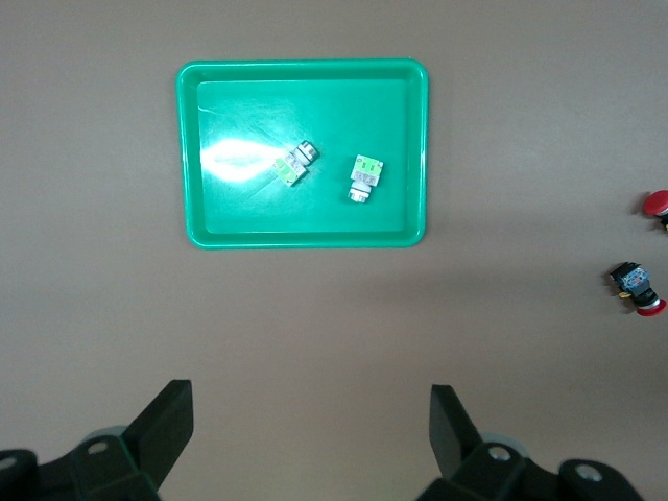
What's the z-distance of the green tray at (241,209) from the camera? approx. 59.0 centimeters
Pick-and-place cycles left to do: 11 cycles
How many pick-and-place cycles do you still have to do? I have 11 cycles left to do.
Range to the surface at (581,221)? approx. 59.7 centimeters
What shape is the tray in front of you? The tray is a rectangle with rounded corners.
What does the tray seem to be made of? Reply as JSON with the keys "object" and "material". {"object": "tray", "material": "plastic"}
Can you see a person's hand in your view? No, no hand in view.
